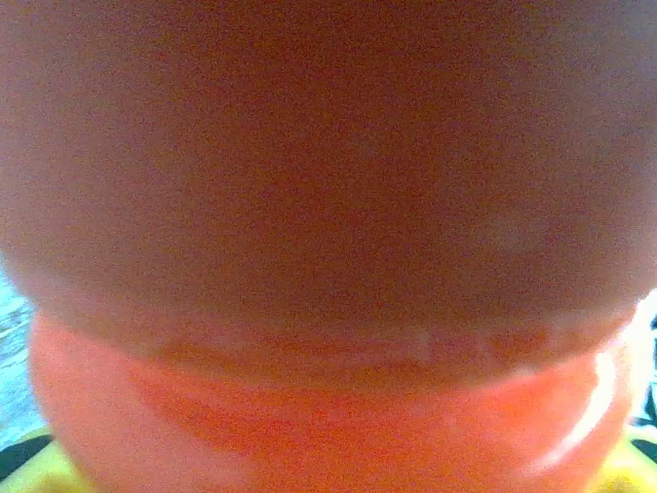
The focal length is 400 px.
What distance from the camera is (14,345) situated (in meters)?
0.30
